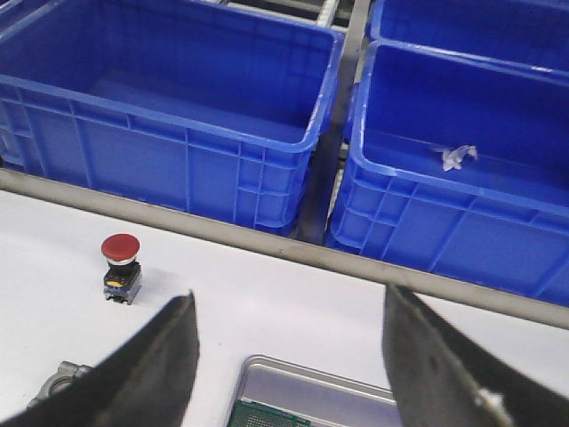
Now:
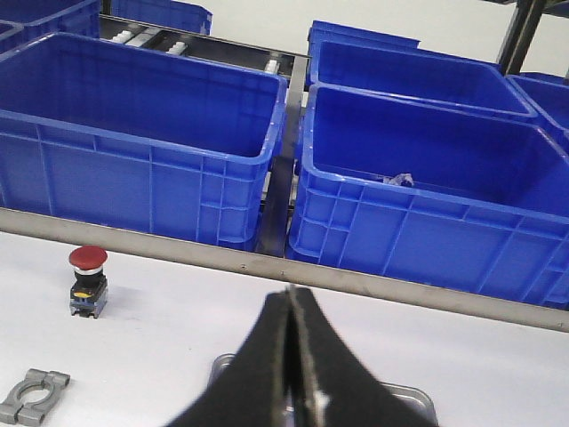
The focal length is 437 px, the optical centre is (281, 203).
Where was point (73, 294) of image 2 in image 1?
[106, 283]
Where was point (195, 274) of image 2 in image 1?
[231, 256]
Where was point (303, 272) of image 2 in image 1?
[343, 262]
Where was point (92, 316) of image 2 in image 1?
[125, 302]
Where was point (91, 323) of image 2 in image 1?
[124, 310]
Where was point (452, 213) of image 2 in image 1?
[519, 215]
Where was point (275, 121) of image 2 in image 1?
[324, 92]
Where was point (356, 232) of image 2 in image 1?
[405, 227]
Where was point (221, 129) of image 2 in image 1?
[267, 89]
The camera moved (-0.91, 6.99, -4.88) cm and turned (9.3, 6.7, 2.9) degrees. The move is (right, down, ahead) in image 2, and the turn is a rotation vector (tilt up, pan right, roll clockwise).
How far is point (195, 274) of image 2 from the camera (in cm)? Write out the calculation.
In image 1: (231, 256)
Lens distortion: small
Corrected for the turn = (231, 256) rotated by (-9.3, -6.7, -2.9) degrees = (180, 336)
Disparity in y = 336 − 274 = 62 px
Pixels from centre = 336 − 203 = 133 px
Depth = (focal length × move down − pixels from centre × move ahead) ÷ disparity = (437 × 6.99 − 133 × (-4.88)) ÷ 62 = (3054.63 − (-649.04)) ÷ 62 = 3703.67 ÷ 62 = 59.7 cm
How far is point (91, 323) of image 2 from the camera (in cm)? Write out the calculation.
In image 1: (124, 310)
Lens distortion: small
Corrected for the turn = (124, 310) rotated by (-9.3, -6.7, -2.9) degrees = (60, 407)
Disparity in y = 407 − 323 = 84 px
Pixels from centre = 407 − 203 = 204 px
Depth = (focal length × move down − pixels from centre × move ahead) ÷ disparity = (437 × 6.99 − 204 × (-4.88)) ÷ 84 = (3054.63 − (-995.52)) ÷ 84 = 4050.15 ÷ 84 = 48.2 cm
